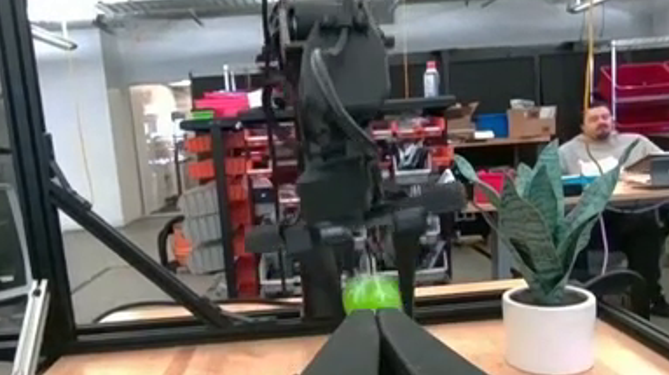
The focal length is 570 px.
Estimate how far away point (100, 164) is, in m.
4.842
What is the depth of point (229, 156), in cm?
258.1
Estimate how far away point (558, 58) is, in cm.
418.0
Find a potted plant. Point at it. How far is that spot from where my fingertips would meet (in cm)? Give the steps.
Where the fingertips would meet: at (371, 330), depth ≈ 10.9 cm
Potted plant: at (542, 229), depth ≈ 57.1 cm
Forward = object depth - fingertip depth = 57.1 - 10.9 = 46.2 cm
Right of the fingertips ≈ 21.7 cm
Down from the fingertips ≈ -2.3 cm
Total distance = sqrt(forward^2 + right^2 + down^2) = sqrt(46.2^2 + 21.7^2 + (-2.3)^2) = 51.1 cm
